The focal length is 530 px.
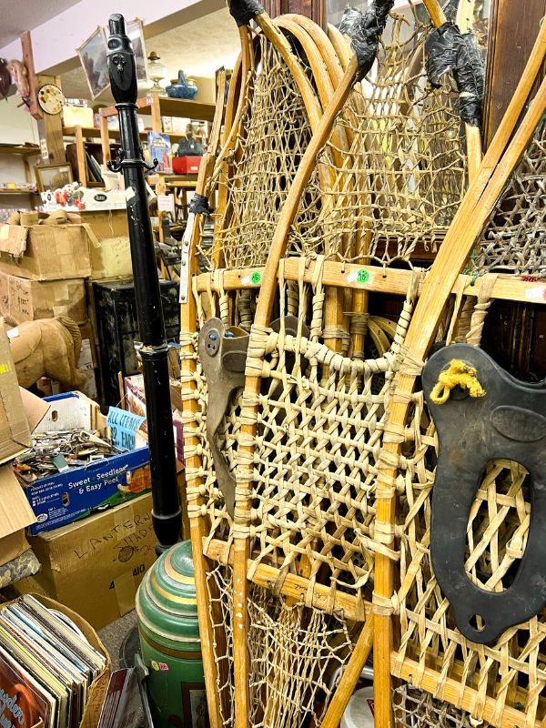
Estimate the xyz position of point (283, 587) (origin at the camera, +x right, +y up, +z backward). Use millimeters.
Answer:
(20, -437, -1030)

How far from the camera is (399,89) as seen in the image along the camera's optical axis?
100cm

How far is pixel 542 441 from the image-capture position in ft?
2.34

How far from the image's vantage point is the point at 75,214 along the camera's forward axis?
10.7 ft

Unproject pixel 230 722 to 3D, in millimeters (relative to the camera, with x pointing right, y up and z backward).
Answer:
(-94, -793, -1167)

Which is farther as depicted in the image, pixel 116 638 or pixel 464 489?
pixel 116 638

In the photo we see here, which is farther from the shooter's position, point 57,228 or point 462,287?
point 57,228

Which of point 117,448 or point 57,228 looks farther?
point 57,228

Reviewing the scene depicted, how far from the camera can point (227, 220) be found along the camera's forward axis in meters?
1.26

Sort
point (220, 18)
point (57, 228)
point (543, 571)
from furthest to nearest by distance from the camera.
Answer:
point (220, 18), point (57, 228), point (543, 571)

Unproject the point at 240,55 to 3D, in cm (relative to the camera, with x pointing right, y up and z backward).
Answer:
(-7, 67, -115)

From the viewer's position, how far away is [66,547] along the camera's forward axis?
5.60 feet

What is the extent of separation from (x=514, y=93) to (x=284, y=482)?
0.78m

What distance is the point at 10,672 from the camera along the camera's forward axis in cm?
125

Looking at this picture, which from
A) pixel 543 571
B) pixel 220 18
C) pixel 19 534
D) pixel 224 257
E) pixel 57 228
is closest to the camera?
pixel 543 571

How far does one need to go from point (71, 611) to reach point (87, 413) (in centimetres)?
106

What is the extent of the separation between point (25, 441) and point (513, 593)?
135 cm

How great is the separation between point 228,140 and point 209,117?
3481 millimetres

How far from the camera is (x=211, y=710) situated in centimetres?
116

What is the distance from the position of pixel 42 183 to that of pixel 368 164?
416 centimetres

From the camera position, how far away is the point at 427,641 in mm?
841

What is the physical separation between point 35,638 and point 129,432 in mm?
943

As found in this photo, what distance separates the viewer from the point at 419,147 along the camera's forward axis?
1.01 m
